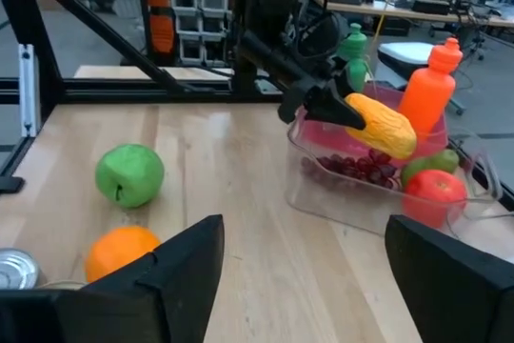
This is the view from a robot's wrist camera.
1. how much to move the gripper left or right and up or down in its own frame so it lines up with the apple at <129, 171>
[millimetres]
left 183 mm; down 70 mm
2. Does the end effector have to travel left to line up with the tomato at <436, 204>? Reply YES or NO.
NO
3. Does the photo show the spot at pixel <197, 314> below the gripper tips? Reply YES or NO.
YES
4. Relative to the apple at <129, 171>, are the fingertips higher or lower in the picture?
lower
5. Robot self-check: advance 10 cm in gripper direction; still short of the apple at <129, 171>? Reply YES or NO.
YES
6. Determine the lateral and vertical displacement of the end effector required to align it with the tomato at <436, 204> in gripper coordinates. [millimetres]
right 177 mm; down 103 mm
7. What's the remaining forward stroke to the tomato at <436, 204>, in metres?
roughly 0.220 m
